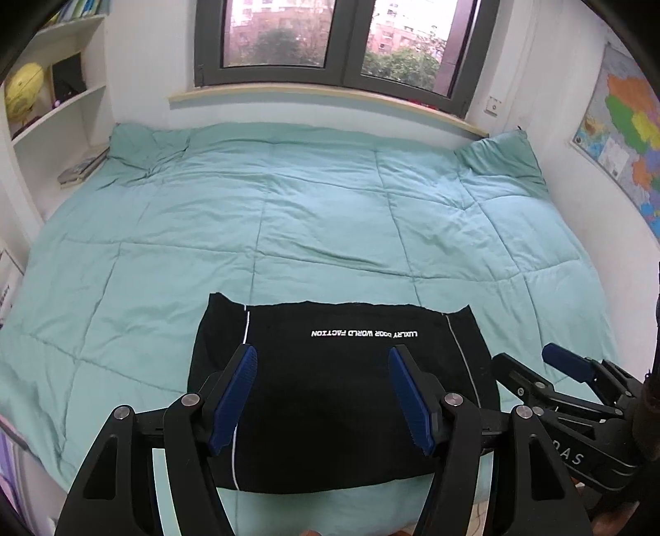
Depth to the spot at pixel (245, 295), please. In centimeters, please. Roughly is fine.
roughly 49 centimetres

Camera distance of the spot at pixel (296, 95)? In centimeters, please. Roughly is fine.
roughly 78 centimetres

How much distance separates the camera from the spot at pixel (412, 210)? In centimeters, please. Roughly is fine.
roughly 73 centimetres

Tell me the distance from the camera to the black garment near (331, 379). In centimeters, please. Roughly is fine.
roughly 34 centimetres

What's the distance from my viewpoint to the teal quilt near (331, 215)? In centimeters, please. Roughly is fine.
roughly 67 centimetres

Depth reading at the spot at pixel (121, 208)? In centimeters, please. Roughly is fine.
roughly 58 centimetres

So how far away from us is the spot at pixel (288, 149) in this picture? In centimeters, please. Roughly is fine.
roughly 82 centimetres

